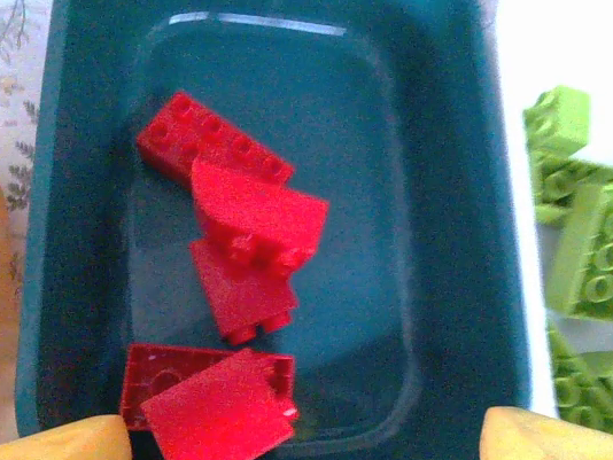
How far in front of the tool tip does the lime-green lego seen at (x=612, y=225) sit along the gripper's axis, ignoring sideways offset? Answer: 131 mm
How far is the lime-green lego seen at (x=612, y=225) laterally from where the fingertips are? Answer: Right 149 mm
